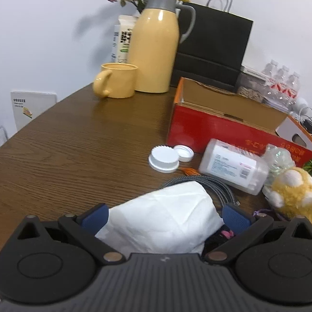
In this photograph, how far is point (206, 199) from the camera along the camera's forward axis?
0.168m

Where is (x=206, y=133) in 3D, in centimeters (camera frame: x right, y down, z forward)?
(7.3, -3.3, 25.2)

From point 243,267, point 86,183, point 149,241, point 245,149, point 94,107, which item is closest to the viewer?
point 243,267

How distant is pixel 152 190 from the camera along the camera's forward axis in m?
0.205

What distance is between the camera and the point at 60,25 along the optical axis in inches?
23.44

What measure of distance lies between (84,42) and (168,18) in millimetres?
468

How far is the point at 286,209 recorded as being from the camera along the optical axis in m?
0.152

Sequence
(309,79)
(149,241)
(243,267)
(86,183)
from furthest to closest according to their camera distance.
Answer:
(309,79), (86,183), (149,241), (243,267)

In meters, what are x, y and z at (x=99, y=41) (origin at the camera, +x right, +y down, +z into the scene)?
(-0.253, -0.496, 0.638)

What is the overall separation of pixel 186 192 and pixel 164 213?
3.2 centimetres

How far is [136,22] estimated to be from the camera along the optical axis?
0.395 m

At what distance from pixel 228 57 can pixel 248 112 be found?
0.229 metres

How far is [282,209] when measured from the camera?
0.523 feet

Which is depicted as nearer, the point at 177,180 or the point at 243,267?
the point at 243,267

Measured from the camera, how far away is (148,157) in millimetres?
253

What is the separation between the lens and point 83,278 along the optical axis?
0.044m

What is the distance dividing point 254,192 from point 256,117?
1.068 feet

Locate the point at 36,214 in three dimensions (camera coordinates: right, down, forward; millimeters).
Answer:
(-126, 60, 150)

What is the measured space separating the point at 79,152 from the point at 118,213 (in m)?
0.125

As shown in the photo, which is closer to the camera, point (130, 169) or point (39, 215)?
point (39, 215)

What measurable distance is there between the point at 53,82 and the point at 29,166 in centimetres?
78.5

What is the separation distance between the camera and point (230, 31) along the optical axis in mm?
456
